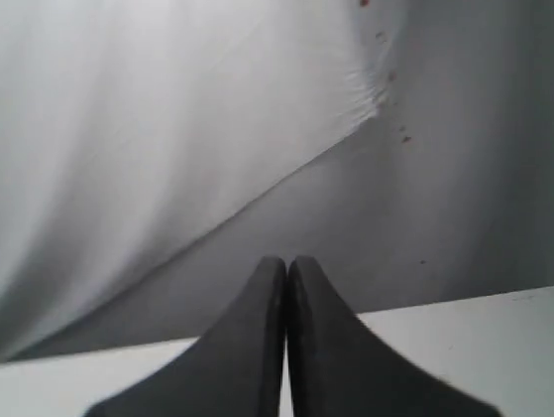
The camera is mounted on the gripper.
Tell me the distance from the viewpoint to the surface at column 136, row 257.
36.6 inches

So how far away from us is the surface at column 73, row 44 in this picture?
30.4 inches

How much distance separates the camera from the surface at column 500, row 20?
30.1 inches

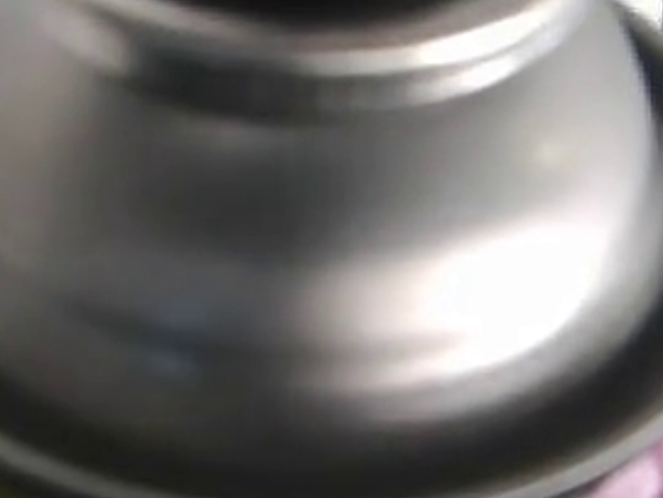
Tell me the distance from the viewpoint to the surface at column 234, row 209.
3.1 inches

So how far away from us is the surface at column 241, row 320 in this picture?
3.2 inches

How much distance separates the camera from the surface at column 293, row 246?
3.2 inches

